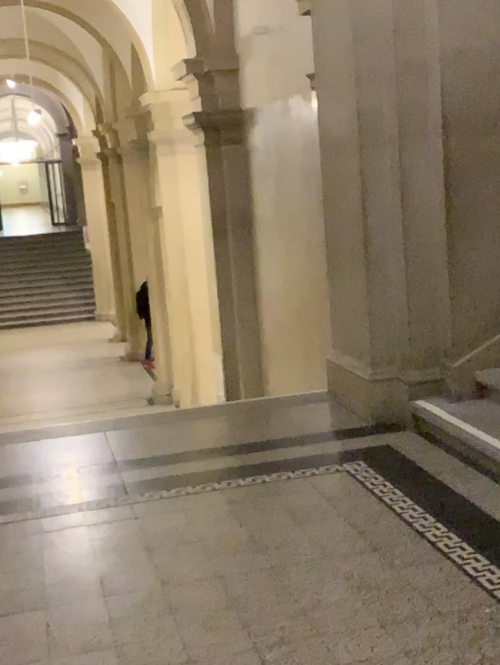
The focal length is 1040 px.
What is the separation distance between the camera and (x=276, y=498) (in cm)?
451

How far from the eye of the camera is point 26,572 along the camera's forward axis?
3908 millimetres

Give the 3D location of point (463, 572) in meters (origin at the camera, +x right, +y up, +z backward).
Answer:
(0.74, -0.83, -3.58)

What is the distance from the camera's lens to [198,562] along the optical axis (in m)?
3.87

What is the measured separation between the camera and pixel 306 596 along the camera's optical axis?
3497mm

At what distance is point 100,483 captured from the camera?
16.1 feet

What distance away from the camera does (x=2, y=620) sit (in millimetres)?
3501

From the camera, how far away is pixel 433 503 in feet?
14.1

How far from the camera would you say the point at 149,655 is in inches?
124

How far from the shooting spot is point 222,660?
3089mm
